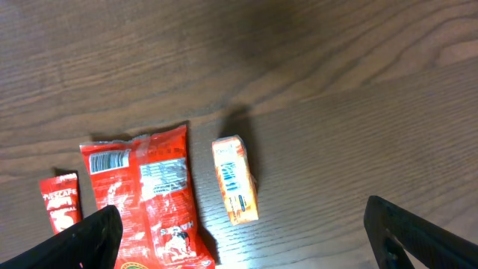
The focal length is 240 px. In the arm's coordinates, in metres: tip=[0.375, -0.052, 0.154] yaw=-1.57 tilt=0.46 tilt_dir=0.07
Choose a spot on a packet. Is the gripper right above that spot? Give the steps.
Packet: pixel (233, 172)
Going straight down, the gripper lands at: (242, 178)
Error right in the image ≈ -0.007 m
Error up in the image ≈ 0.005 m
Image right, in the arm's axes = (cos(yaw), sin(yaw)) = (cos(-1.57), sin(-1.57)) = (0.001, -1.000)
Image up, in the arm's axes = (-sin(yaw), cos(yaw)) = (1.000, 0.001)
Move = error right · image right + error up · image up = -0.007 · (0.001, -1.000) + 0.005 · (1.000, 0.001) = (0.005, 0.007) m
Target = tip + move = (0.375, -0.052) + (0.005, 0.007) = (0.380, -0.045) m
Distance to move = √(0.005² + 0.007²) = 0.009 m
Lined up (within 0.02 m)? 0.009 < 0.02, so yes
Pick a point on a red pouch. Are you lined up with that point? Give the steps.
Red pouch: pixel (58, 187)
Going straight down, the gripper lands at: (242, 178)
Error right in the image ≈ -0.198 m
Error up in the image ≈ -0.020 m
Image right, in the arm's axes = (cos(yaw), sin(yaw)) = (cos(-1.57), sin(-1.57)) = (0.001, -1.000)
Image up, in the arm's axes = (-sin(yaw), cos(yaw)) = (1.000, 0.001)
Move = error right · image right + error up · image up = -0.198 · (0.001, -1.000) + (-0.020) · (1.000, 0.001) = (-0.020, 0.198) m
Target = tip + move = (0.375, -0.052) + (-0.020, 0.198) = (0.355, 0.146) m
Distance to move = √((-0.020)² + 0.198²) = 0.199 m
Lined up (within 0.02 m)? 0.199 ≥ 0.02, so no
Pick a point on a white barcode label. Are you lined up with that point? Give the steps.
White barcode label: pixel (107, 161)
Going straight down, the gripper lands at: (242, 178)
Error right in the image ≈ -0.132 m
Error up in the image ≈ 0.012 m
Image right, in the arm's axes = (cos(yaw), sin(yaw)) = (cos(-1.57), sin(-1.57)) = (0.001, -1.000)
Image up, in the arm's axes = (-sin(yaw), cos(yaw)) = (1.000, 0.001)
Move = error right · image right + error up · image up = -0.132 · (0.001, -1.000) + 0.012 · (1.000, 0.001) = (0.012, 0.132) m
Target = tip + move = (0.375, -0.052) + (0.012, 0.132) = (0.387, 0.080) m
Distance to move = √(0.012² + 0.132²) = 0.133 m
Lined up (within 0.02 m)? 0.133 ≥ 0.02, so no
